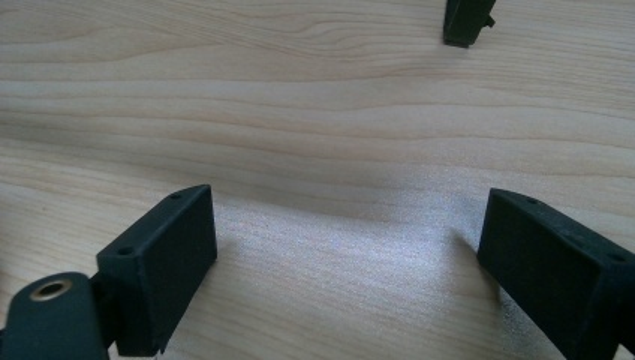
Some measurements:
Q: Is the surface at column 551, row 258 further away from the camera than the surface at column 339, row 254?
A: No.
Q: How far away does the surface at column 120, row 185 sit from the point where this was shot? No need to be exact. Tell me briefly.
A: It's roughly 16 centimetres from the lens.
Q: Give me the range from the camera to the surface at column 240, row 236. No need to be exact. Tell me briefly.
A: I'd estimate 14 centimetres.
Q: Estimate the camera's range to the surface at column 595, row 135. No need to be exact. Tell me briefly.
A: Approximately 15 centimetres.
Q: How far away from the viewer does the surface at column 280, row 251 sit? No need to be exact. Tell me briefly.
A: About 14 centimetres from the camera.
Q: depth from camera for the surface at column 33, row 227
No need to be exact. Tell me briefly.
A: Around 14 centimetres.
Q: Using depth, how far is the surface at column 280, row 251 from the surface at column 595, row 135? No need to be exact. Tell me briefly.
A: Close to 15 centimetres.
